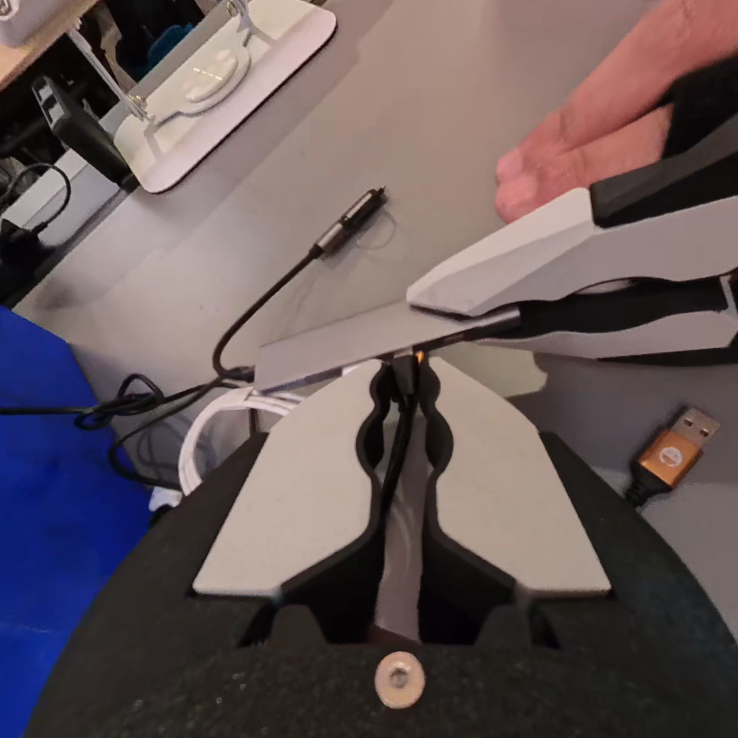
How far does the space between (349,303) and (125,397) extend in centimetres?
14.7

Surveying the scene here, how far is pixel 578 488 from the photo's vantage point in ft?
0.24

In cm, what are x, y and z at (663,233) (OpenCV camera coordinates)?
(7.0, -3.2, 9.3)

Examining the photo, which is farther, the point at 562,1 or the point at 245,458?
the point at 562,1

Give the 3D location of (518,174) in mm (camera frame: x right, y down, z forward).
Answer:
(47, -59, 125)

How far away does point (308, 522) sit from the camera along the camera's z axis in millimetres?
73

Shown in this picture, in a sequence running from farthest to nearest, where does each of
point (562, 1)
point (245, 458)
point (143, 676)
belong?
point (562, 1), point (245, 458), point (143, 676)

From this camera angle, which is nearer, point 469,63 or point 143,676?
point 143,676

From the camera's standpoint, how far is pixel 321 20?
1.273 ft

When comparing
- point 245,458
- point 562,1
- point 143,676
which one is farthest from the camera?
point 562,1

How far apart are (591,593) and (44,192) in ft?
2.04

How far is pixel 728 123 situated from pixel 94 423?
30.8 cm

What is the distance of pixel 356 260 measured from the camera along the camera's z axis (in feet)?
0.84

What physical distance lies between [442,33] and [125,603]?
385mm

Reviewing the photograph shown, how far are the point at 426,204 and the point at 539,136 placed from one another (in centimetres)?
13.1

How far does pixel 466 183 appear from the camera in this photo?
243mm

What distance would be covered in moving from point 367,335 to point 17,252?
1.442 ft

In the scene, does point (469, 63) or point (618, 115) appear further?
point (469, 63)

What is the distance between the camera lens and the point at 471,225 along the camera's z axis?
22.9cm

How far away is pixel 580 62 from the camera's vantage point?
0.799 feet

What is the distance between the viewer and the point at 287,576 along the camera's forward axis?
0.06 meters

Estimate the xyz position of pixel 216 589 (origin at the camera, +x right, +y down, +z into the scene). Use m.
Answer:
(-0.023, 0.034, 0.063)

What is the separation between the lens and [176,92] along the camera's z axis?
0.45 meters
